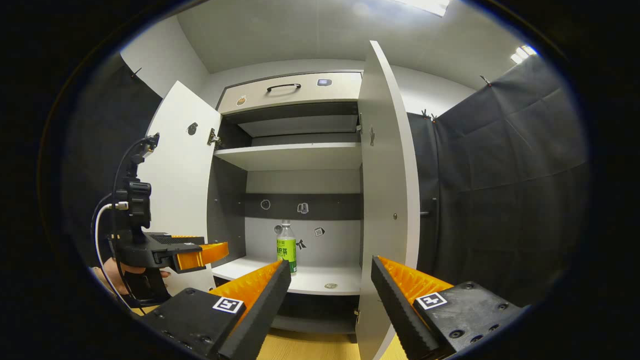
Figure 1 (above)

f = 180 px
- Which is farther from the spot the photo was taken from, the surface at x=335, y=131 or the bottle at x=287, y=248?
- My answer is the surface at x=335, y=131.
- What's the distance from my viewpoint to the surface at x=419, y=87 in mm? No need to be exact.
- The surface at x=419, y=87 sits about 1256 millimetres away.
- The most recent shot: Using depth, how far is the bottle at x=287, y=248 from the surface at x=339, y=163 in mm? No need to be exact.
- About 372 millimetres, straight-line.
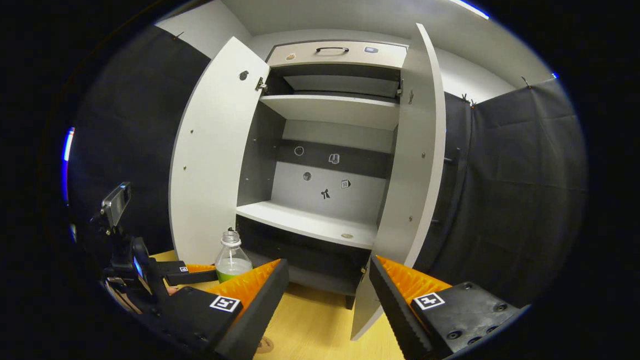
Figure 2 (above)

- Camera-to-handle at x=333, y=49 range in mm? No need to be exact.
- Depth: 458 millimetres.
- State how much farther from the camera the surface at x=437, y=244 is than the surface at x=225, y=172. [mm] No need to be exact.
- That's about 413 millimetres.
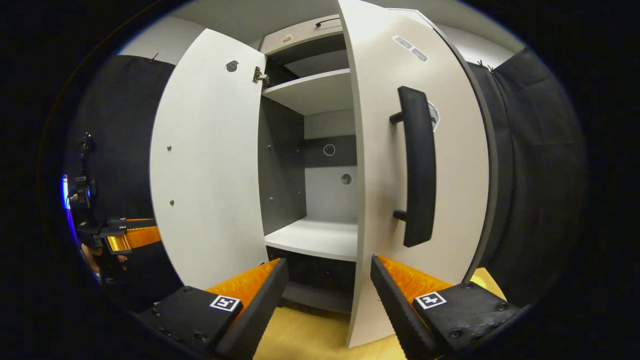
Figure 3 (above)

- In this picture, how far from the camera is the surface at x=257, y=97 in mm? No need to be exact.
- Maybe 379 millimetres.
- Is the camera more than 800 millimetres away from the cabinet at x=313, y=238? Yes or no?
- No
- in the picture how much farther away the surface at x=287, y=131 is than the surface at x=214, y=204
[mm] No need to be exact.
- The surface at x=287, y=131 is farther by 237 millimetres.
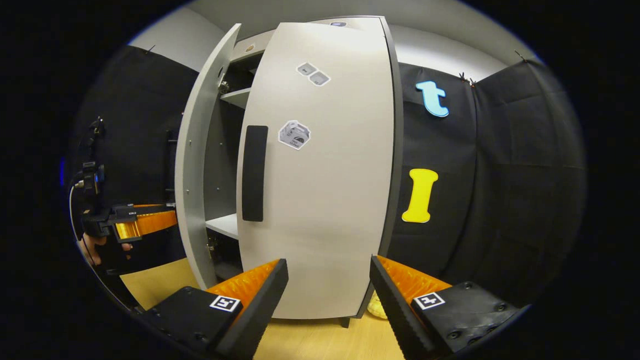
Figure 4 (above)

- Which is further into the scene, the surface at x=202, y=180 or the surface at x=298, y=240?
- The surface at x=202, y=180 is the more distant one.
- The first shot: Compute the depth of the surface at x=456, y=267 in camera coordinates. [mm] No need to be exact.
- Roughly 665 millimetres from the viewpoint.
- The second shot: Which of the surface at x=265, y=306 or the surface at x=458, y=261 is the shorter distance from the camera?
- That's the surface at x=265, y=306.
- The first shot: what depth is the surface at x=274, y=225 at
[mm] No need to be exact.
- I'd estimate 654 millimetres.
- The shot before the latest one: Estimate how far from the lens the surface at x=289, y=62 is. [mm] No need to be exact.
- Around 442 millimetres.
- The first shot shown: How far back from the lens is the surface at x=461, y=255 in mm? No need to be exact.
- I'd say 666 millimetres.
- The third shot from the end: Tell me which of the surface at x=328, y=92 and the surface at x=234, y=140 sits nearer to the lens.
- The surface at x=234, y=140 is nearer.
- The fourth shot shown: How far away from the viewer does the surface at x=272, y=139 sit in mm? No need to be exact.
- It's about 304 millimetres away.
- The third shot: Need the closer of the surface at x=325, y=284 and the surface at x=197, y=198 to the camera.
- the surface at x=197, y=198
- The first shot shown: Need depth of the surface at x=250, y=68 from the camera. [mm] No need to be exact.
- The surface at x=250, y=68 sits about 1426 millimetres away.
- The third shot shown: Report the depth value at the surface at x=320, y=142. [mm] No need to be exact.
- Depth: 589 millimetres.
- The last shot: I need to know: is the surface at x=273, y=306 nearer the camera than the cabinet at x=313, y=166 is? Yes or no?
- Yes
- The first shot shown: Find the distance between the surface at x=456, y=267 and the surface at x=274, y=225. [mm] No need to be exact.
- Roughly 1025 millimetres.
